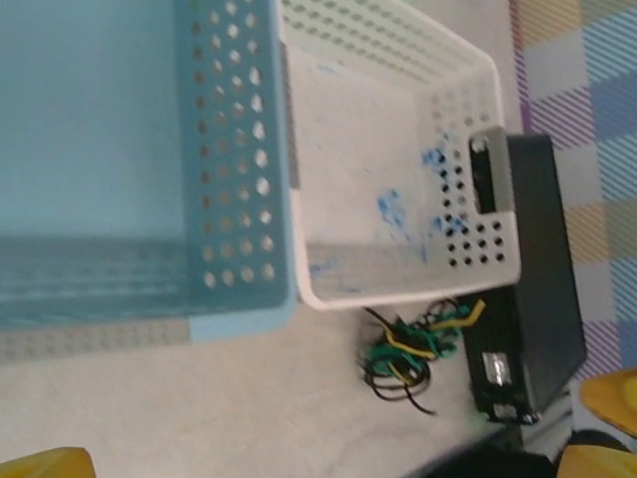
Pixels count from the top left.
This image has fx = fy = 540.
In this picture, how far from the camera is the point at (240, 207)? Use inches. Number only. 11.4
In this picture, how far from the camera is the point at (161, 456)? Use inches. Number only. 11.5
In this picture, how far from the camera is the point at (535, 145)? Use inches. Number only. 24.4
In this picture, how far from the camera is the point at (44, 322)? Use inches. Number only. 7.9
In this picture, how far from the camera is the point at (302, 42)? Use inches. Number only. 16.5
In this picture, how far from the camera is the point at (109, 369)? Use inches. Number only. 10.9
